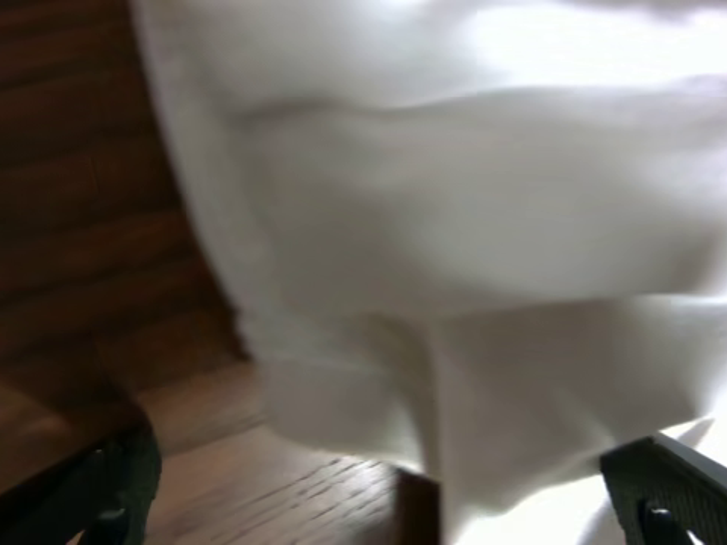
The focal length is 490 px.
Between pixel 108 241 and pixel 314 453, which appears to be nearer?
pixel 108 241

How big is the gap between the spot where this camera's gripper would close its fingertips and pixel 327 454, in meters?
0.02

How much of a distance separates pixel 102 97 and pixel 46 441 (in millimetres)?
64

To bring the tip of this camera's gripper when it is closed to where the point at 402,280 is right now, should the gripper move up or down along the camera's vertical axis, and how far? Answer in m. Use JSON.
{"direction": "up", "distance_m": 0.032}

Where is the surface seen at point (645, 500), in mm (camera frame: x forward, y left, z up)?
(81, -48, -39)

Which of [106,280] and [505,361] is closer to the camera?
[106,280]

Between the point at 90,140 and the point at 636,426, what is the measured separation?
0.453ft

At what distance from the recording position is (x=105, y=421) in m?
0.10

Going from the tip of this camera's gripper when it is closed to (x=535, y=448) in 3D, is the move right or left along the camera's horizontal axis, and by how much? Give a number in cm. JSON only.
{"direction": "right", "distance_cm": 3.9}

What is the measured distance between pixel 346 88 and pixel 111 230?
0.161ft

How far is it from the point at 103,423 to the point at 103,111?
0.06m

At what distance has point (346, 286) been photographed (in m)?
0.10

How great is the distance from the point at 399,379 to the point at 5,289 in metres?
0.08

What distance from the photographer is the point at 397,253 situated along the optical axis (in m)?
0.10

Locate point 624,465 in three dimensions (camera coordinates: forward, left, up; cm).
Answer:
(8.7, -4.8, -3.5)

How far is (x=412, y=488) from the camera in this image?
119 mm

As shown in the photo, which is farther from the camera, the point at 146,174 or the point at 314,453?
the point at 314,453

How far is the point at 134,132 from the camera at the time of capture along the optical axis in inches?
3.40

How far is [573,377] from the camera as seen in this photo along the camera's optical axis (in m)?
0.12

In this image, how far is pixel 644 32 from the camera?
0.328 ft

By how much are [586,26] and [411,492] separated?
0.365 feet

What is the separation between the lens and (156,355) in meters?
0.10

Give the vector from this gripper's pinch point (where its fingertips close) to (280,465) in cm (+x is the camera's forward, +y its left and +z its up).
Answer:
(1.3, 2.1, -0.9)

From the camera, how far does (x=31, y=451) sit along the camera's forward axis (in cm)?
9.4

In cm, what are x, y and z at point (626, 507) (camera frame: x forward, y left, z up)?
(8.7, -4.8, -4.3)
